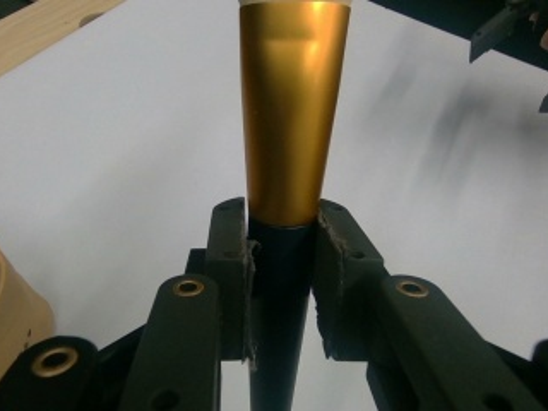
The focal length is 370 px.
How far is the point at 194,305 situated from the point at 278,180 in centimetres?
3.4

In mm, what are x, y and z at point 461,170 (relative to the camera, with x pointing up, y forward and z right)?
(33, 360, 173)

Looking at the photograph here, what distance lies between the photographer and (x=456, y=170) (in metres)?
0.358

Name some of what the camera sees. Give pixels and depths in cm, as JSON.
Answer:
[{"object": "gold ferrule", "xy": [293, 112], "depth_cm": 7.9}]

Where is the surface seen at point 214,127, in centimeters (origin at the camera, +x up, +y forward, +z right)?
(6.9, 32.4, -5.3)

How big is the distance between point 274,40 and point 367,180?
266 millimetres

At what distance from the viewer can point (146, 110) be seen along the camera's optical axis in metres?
0.319

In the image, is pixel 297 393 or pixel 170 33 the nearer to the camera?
pixel 297 393

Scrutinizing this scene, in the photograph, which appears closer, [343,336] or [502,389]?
[502,389]

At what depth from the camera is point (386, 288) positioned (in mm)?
72

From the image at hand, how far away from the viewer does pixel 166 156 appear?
0.968 ft

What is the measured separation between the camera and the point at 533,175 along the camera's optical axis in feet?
1.236

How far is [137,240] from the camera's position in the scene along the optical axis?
25.0 centimetres

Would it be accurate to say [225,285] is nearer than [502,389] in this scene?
No

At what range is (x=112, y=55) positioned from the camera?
1.142 feet

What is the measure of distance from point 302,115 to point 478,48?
0.301 m

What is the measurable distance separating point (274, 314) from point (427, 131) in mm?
338

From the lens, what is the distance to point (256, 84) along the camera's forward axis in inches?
3.07
